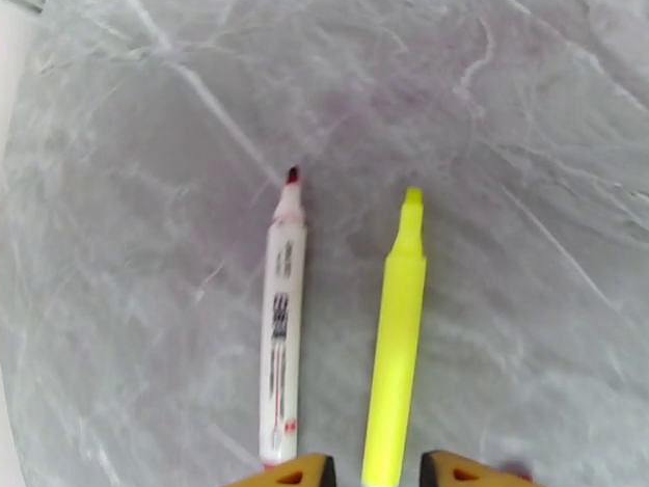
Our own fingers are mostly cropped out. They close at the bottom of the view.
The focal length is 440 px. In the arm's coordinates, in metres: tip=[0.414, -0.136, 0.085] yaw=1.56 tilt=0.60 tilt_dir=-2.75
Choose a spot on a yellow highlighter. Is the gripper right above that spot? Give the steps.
Yellow highlighter: at (396, 343)
Where the gripper would land: (437, 391)
Error right in the image ~ -0.014 m
Error up in the image ~ 0.021 m
Image right, in the arm's axes = (cos(yaw), sin(yaw)) = (cos(1.56), sin(1.56)) = (0.011, 1.000)
Image up, in the arm's axes = (-sin(yaw), cos(yaw)) = (-1.000, 0.011)
Move = error right * image right + error up * image up = -0.014 * (0.011, 1.000) + 0.021 * (-1.000, 0.011) = (-0.021, -0.014) m
New position = tip + move = (0.414, -0.136) + (-0.021, -0.014) = (0.393, -0.150) m
Length of the move = sqrt((-0.021)**2 + (-0.014)**2) = 0.025 m
Lined up (within 0.02 m)? 0.025 >= 0.02, so no
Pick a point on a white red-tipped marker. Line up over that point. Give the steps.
White red-tipped marker: at (284, 332)
Where the gripper would land: (437, 391)
Error right in the image ~ -0.061 m
Error up in the image ~ 0.022 m
Image right, in the arm's axes = (cos(yaw), sin(yaw)) = (cos(1.56), sin(1.56)) = (0.011, 1.000)
Image up, in the arm's axes = (-sin(yaw), cos(yaw)) = (-1.000, 0.011)
Move = error right * image right + error up * image up = -0.061 * (0.011, 1.000) + 0.022 * (-1.000, 0.011) = (-0.023, -0.061) m
New position = tip + move = (0.414, -0.136) + (-0.023, -0.061) = (0.391, -0.197) m
Length of the move = sqrt((-0.023)**2 + (-0.061)**2) = 0.065 m
Lined up already (within 0.02 m)? 0.065 >= 0.02, so no
